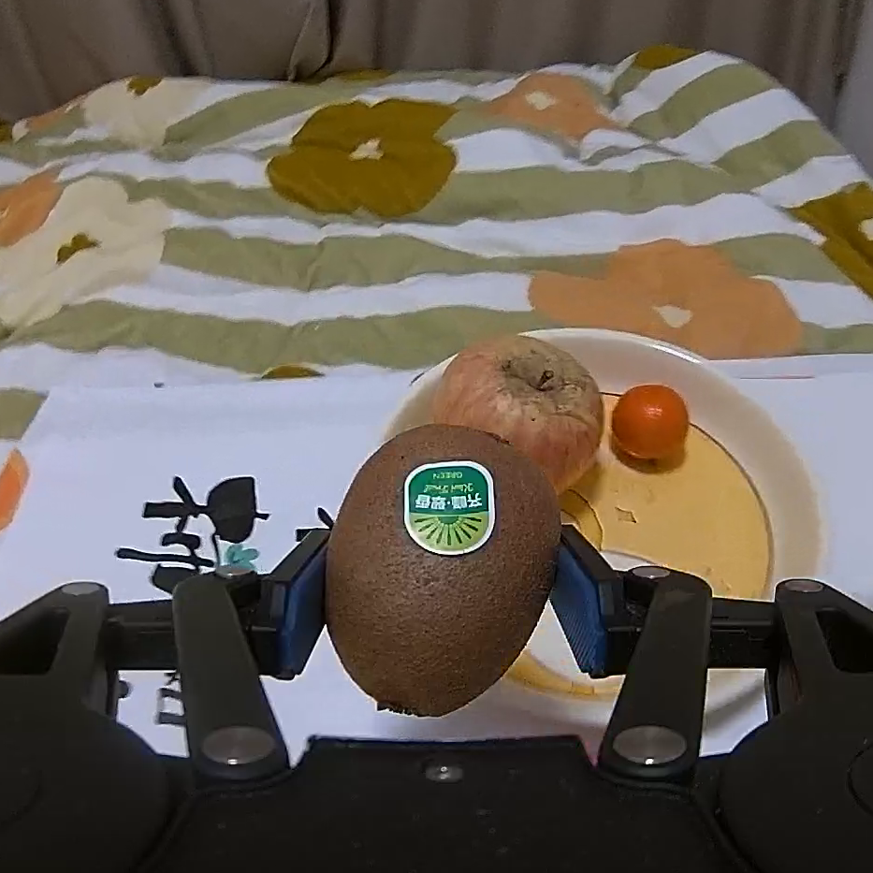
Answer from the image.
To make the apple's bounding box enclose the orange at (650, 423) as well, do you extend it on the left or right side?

Right

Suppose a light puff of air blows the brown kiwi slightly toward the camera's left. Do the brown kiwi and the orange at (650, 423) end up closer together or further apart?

Further apart

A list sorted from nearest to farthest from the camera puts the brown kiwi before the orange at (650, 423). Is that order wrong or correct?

Correct

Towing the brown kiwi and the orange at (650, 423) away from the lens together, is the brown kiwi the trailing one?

Yes

